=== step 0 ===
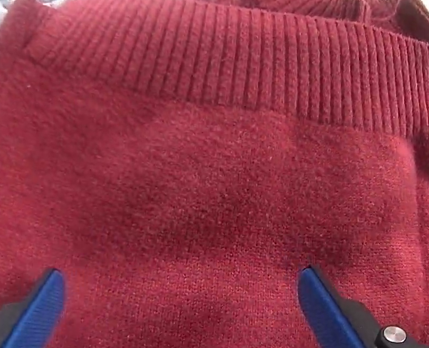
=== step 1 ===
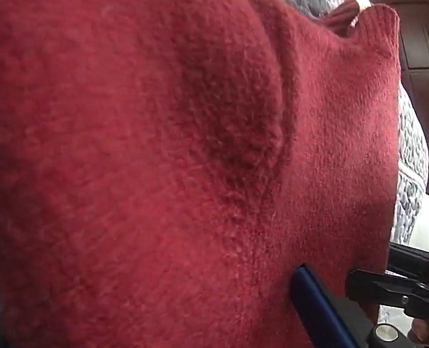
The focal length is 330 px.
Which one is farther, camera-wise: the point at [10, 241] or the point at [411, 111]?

point at [411, 111]

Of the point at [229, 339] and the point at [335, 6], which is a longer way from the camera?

point at [335, 6]

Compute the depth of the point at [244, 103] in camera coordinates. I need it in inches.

3.7

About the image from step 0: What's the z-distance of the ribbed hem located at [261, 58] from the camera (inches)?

6.6

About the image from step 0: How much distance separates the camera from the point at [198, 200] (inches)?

5.6

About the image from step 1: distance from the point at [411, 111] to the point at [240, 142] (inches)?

17.9

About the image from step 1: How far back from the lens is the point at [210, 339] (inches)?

3.4

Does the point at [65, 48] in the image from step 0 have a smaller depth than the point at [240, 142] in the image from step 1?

No.

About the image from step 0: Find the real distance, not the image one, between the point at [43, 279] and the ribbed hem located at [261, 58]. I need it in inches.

5.9

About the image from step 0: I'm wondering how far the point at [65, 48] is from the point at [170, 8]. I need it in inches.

2.5

